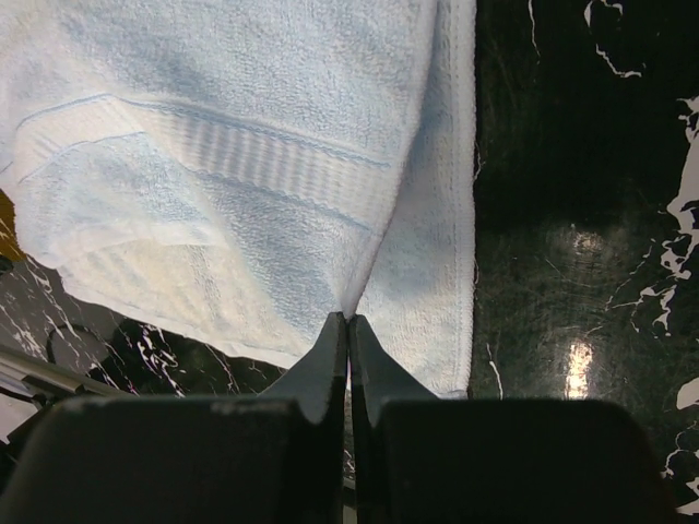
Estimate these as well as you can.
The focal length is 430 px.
(1) For the point at <387, 24> and the point at <128, 126>, which is farther from the camera?
Solution: The point at <128, 126>
(2) Estimate the distance from the camera to the point at <400, 283>.
Solution: 180 mm
(3) Need the camera-distance difference: the point at <188, 357> minus the point at <518, 21>.
Solution: 203 mm
(4) Depth to the point at <584, 414>, please.
Solution: 33 mm
